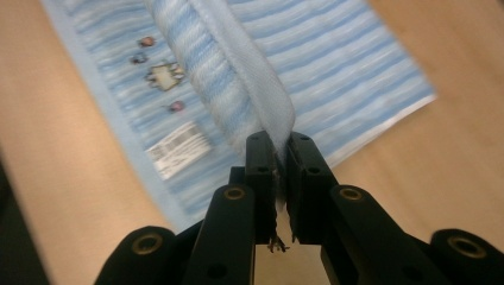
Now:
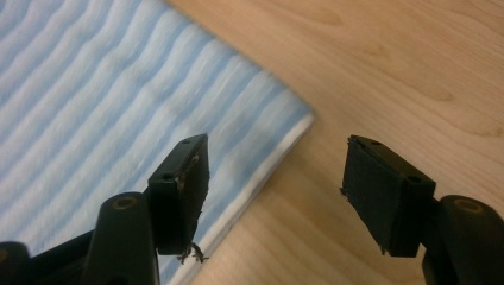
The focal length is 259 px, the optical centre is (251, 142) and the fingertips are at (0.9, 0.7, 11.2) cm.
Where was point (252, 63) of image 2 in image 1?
[406, 50]
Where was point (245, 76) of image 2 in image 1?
[398, 56]
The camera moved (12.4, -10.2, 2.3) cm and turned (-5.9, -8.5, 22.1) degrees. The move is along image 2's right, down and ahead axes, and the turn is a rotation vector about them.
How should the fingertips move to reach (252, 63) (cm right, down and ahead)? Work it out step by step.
Same point in image 1: (406, 50)
Lens distortion: small
Corrected for the turn = (406, 50) rotated by (5.9, 8.5, -22.1) degrees = (413, -61)
Disparity in x = 413 - 252 = 161 px
Pixels from centre = 413 - 251 = 162 px
Depth = (focal length × move right - pixels from centre × move ahead) / disparity = (259 × 12.4 - 162 × 2.3) / 161 = (3211.6 - 372.6) / 161 = 2839 / 161 = 17.6 cm
Right of the camera = (x - centre x) × depth / focal length = (252 - 251) × 17.6 / 259 = 0.1 cm
Down from the camera = (y - centre y) × depth / focal length = (63 - 142) × 17.6 / 259 = -5.4 cm
From the fingertips = (right, down, depth) - fingertips = (0.1, -5.4, 17.6) - (0.9, 0.7, 11.2) = (-0.8, -6.1, 6.4) cm
Between the fingers? no
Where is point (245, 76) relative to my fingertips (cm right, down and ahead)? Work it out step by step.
Same point in image 1: (398, 56)
Lens distortion: small
Corrected for the turn = (398, 56) rotated by (5.9, 8.5, -22.1) degrees = (406, -50)
Disparity in x = 406 - 245 = 161 px
Pixels from centre = 406 - 251 = 155 px
Depth = (focal length × move right - pixels from centre × move ahead) / disparity = (259 × 12.4 - 155 × 2.3) / 161 = (3211.6 - 356.5) / 161 = 2855.1 / 161 = 17.7 cm
Right of the camera = (x - centre x) × depth / focal length = (245 - 251) × 17.7 / 259 = -0.4 cm
Down from the camera = (y - centre y) × depth / focal length = (76 - 142) × 17.7 / 259 = -4.5 cm
From the fingertips = (right, down, depth) - fingertips = (-0.4, -4.5, 17.7) - (0.9, 0.7, 11.2) = (-1.3, -5.2, 6.5) cm
Between the fingers? no
